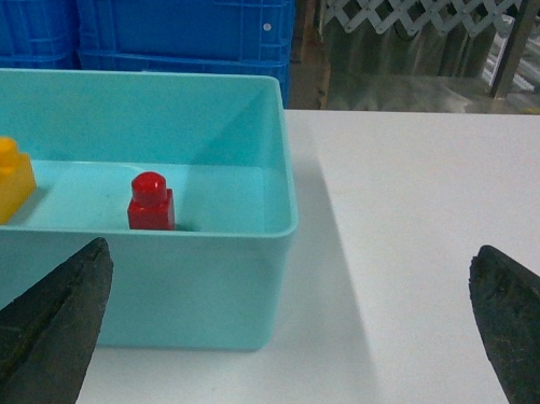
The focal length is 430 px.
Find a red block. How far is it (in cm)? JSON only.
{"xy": [150, 204], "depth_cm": 31.8}
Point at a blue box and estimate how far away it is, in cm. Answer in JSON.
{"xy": [168, 290], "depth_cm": 22.9}
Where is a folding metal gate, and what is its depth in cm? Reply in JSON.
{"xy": [406, 11], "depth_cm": 142.3}
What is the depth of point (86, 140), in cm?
43.3
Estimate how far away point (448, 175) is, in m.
0.468
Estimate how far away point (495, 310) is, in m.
0.089
